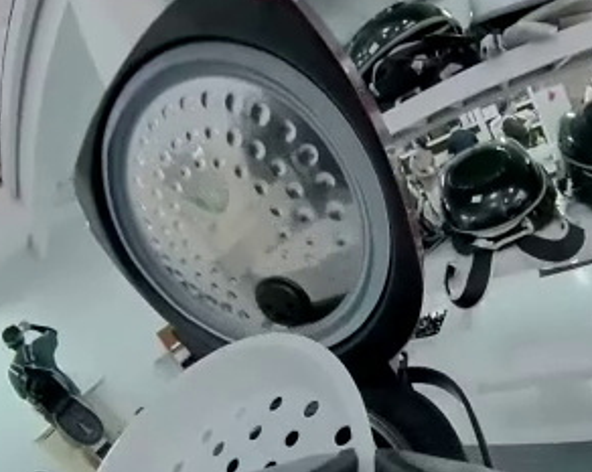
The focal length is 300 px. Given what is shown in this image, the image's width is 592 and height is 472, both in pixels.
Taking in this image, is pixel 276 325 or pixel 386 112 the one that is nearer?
pixel 276 325

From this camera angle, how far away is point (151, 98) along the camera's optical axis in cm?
19.7

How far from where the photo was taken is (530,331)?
841 millimetres

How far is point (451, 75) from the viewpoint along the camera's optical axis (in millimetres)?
597

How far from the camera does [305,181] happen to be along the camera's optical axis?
0.185m

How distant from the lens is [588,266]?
0.924 meters

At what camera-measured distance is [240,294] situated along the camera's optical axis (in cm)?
25.8

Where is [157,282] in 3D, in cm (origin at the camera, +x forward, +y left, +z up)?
(28.8, 13.2, -4.0)

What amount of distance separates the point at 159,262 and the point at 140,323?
179.22 inches

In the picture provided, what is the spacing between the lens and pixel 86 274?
152.82 inches

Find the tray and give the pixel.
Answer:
(228, 420)

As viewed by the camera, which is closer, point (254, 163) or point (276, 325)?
point (254, 163)

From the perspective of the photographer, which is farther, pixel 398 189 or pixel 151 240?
pixel 151 240

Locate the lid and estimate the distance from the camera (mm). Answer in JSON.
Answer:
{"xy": [246, 191], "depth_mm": 207}

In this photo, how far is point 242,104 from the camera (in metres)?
0.176

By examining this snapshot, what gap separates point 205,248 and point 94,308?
4484 mm

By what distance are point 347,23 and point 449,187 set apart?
0.700 meters

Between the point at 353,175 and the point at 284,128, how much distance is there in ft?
0.151

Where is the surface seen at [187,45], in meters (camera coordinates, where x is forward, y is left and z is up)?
(0.165, 0.062, 0.105)
